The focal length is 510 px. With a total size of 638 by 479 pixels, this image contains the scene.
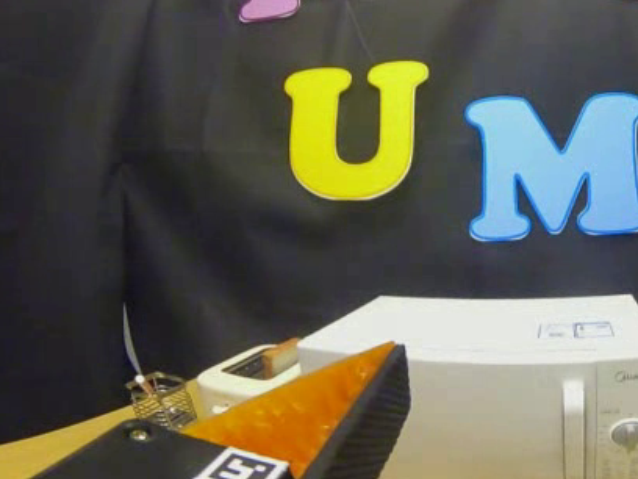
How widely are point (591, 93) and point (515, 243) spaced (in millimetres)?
357

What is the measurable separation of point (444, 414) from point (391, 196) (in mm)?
555

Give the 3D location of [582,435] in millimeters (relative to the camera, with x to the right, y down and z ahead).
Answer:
(235, 240, 437)

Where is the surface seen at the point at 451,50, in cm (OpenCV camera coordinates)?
(24.7, -42.9, 93.1)

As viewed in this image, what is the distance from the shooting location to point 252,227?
1.09 metres

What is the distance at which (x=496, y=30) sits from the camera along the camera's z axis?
0.89 m

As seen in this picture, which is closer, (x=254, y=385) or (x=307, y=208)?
(x=254, y=385)

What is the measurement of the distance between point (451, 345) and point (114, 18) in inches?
45.95

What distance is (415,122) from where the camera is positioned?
3.129 ft

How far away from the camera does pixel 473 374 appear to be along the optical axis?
1.583 ft

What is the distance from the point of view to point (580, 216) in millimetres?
815

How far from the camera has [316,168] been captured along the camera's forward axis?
103.8cm

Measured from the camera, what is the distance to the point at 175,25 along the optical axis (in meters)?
1.21

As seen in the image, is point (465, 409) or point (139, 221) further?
point (139, 221)

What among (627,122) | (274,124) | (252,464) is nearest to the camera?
(252,464)

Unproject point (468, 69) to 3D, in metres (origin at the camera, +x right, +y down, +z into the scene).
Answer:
(0.278, -0.377, 0.912)

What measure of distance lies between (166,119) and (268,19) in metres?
0.36

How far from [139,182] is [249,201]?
1.062ft

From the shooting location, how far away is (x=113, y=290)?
1.20 meters

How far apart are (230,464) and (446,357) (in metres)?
0.45

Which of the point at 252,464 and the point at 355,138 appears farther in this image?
the point at 355,138

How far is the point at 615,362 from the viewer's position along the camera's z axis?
414mm

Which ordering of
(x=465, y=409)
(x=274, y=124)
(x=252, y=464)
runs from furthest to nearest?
(x=274, y=124)
(x=465, y=409)
(x=252, y=464)
